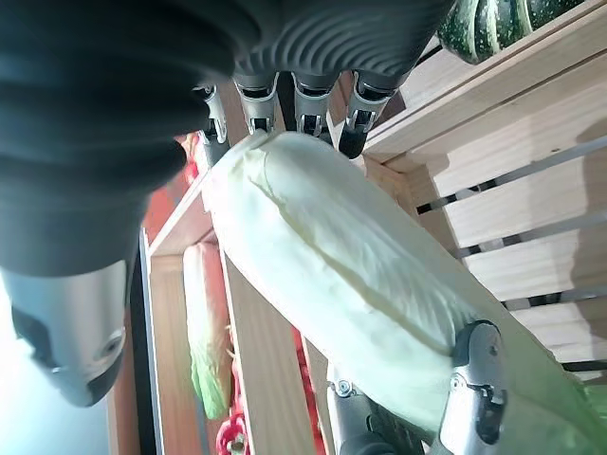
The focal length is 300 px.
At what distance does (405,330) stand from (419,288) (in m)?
0.015

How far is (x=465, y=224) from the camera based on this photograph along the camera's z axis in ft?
1.466

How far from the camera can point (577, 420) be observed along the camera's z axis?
4.73 inches

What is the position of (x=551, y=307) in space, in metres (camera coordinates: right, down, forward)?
(0.330, 0.082, 0.379)

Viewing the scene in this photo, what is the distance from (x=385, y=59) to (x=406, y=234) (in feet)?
0.192

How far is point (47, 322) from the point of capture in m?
0.064

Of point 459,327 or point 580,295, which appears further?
point 580,295

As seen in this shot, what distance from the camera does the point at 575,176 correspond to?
14.53 inches

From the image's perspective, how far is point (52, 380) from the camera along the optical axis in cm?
7.0

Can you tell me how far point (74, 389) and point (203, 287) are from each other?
0.589 metres

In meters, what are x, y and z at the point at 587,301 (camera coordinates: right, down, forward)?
(0.355, 0.071, 0.357)

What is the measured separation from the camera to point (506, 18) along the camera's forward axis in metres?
0.318

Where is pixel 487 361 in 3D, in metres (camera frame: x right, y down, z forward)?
(0.059, 0.036, 0.090)

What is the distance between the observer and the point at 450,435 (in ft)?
0.287

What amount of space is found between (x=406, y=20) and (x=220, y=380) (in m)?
0.671

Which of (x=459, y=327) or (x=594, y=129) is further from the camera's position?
(x=594, y=129)

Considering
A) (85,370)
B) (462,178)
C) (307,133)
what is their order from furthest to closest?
(462,178) → (307,133) → (85,370)

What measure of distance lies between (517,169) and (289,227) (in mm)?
437

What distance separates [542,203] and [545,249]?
6.0 cm

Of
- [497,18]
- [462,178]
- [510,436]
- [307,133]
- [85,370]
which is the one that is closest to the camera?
[85,370]

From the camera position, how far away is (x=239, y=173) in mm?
123

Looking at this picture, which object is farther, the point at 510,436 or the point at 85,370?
the point at 510,436

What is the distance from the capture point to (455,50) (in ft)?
1.267
